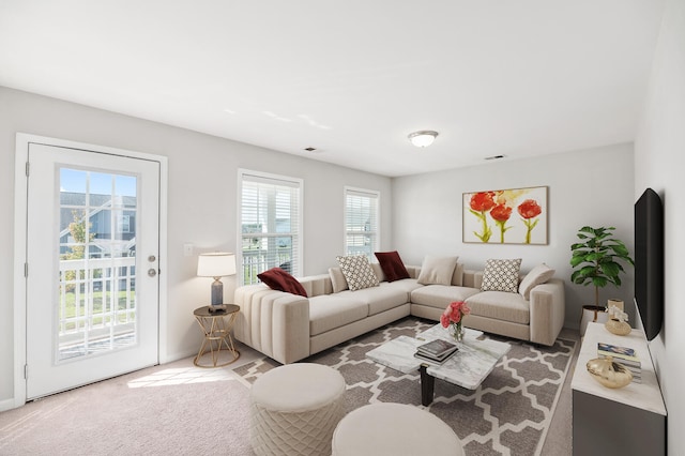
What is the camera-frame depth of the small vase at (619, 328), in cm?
239.8
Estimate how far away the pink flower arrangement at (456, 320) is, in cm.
266.4
